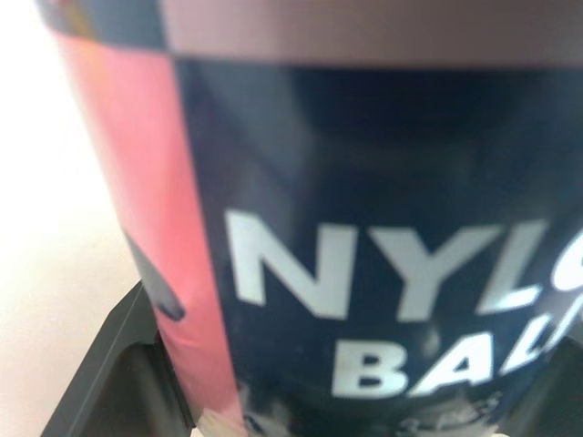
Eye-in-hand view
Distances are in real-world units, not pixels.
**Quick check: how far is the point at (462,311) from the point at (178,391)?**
Approx. 5.3 cm.

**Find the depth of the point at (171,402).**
Approx. 6.6 cm.

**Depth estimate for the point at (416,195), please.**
Approx. 3.8 cm.

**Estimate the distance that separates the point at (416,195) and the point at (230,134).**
Approx. 2.1 cm.

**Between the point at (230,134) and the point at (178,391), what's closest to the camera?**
The point at (230,134).

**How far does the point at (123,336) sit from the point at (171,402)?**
Approx. 1.7 cm.

